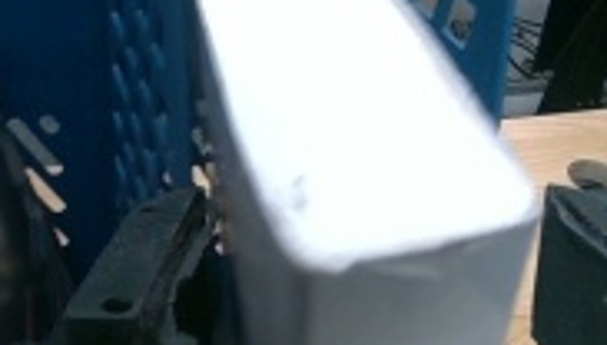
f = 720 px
1. Estimate how far from the lens point (568, 11) is. Reply in plain English.
The depth is 157.1 centimetres.
2. If I'm looking through this camera, how far away is point (605, 87)? Reply in plain English.
The depth is 171.9 centimetres.
3. Is point (24, 187) less than 40 centimetres from the camera?
Yep
